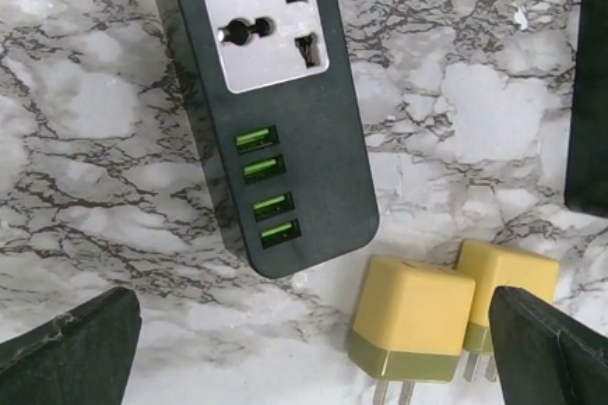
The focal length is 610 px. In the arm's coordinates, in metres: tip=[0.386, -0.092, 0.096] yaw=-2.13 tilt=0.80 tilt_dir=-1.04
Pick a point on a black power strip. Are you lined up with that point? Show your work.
Black power strip: pixel (277, 126)
Going straight down, the gripper lands at: (253, 258)
Error right in the image ≈ 0.008 m
Error up in the image ≈ 0.042 m
Image right, in the arm's axes = (cos(yaw), sin(yaw)) = (cos(-2.13), sin(-2.13)) = (-0.531, -0.848)
Image up, in the arm's axes = (-sin(yaw), cos(yaw)) = (0.848, -0.531)
Move = error right × image right + error up × image up = 0.008 × (-0.531, -0.848) + 0.042 × (0.848, -0.531) = (0.031, -0.029) m
New position = tip + move = (0.386, -0.092) + (0.031, -0.029) = (0.417, -0.121) m
Distance to move = √(0.031² + (-0.029)²) = 0.042 m
Lined up (within 0.02 m)? 0.042 ≥ 0.02, so no
